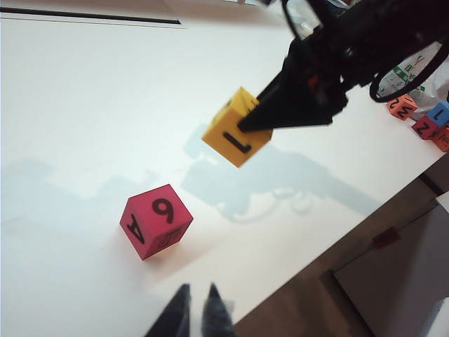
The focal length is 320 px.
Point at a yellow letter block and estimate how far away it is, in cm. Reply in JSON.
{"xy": [223, 136], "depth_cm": 30.3}
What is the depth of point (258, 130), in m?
0.291
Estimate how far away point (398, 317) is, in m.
1.153
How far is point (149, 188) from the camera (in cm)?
40.1
